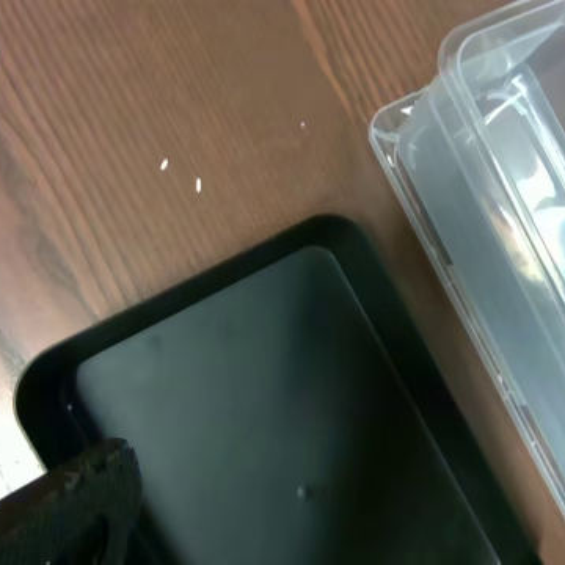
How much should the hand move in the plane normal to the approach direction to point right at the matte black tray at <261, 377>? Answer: 5.4 centimeters left and 10.5 centimeters down
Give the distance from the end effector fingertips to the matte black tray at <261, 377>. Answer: 20.5 centimeters
